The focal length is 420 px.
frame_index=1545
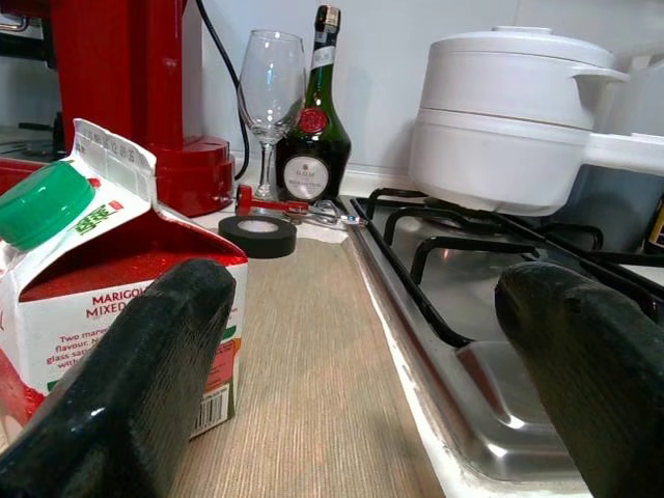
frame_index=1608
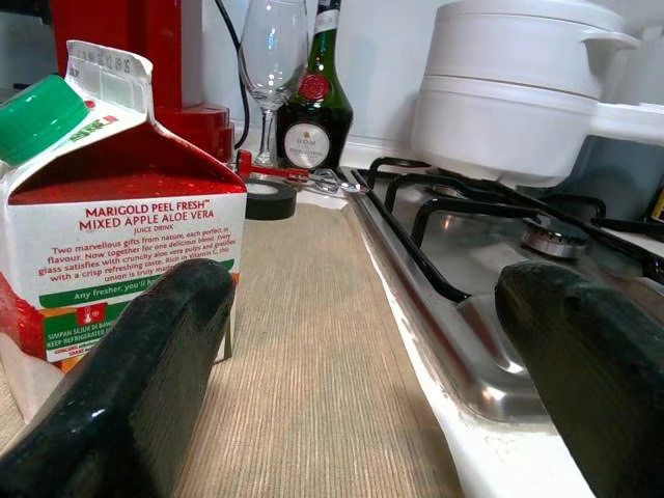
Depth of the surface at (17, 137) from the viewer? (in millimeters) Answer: Depth: 118 mm.
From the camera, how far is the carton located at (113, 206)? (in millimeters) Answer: Estimated at 118 mm.
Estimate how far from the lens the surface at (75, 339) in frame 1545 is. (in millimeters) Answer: The surface at (75, 339) in frame 1545 sits about 118 mm away.
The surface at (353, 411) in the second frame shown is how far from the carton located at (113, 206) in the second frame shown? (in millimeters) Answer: I'd say 105 mm.
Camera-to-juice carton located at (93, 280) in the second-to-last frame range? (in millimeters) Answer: Estimated at 119 mm.
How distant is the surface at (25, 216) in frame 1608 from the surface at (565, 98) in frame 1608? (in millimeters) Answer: Looks like 445 mm.
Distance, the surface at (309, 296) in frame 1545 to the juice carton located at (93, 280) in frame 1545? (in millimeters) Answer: The distance is about 185 mm.
